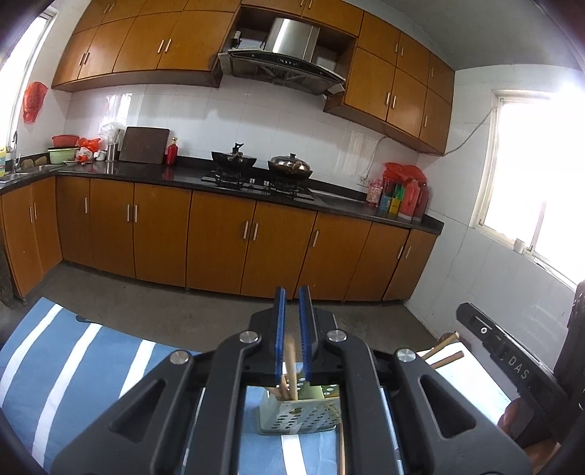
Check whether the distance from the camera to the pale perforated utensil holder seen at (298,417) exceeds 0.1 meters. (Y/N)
Y
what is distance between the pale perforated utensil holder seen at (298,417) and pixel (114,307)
1.4 meters
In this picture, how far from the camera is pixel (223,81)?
1.4 meters
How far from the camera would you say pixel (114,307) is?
1.0 meters
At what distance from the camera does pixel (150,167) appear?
1.3 meters
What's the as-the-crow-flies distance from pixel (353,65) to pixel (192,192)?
1.4 meters
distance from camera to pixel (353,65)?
1.2 meters
